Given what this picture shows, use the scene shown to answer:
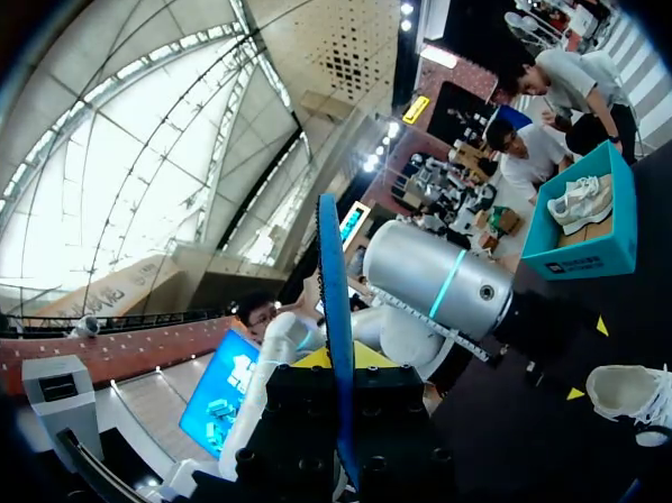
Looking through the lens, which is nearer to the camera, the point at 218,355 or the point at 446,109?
the point at 218,355

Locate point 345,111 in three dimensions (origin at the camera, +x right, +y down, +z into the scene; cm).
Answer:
(22.1, -377.3, 558.7)

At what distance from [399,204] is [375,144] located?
2035 millimetres

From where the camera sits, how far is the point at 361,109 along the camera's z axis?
230.74 inches

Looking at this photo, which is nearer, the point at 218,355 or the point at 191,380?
the point at 218,355

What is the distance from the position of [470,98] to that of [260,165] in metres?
5.982

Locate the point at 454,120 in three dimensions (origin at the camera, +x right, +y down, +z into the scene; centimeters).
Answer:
(316.7, -358.6, 512.6)

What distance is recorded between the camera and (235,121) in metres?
4.303

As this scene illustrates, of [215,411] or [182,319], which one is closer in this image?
[215,411]

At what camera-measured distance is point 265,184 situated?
5.914 m

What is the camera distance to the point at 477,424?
45.6 centimetres

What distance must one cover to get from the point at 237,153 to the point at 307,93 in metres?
2.765

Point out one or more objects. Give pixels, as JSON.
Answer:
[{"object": "teal shoebox", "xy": [589, 244]}, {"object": "white shoe", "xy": [636, 394]}, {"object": "dark table", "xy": [644, 310]}, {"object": "insole", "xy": [330, 295]}]

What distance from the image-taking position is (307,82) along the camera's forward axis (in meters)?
5.240

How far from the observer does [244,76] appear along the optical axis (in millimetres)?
3812

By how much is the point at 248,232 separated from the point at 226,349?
5.241m

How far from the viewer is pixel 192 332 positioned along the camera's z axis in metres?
3.355

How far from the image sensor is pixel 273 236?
6.949 m
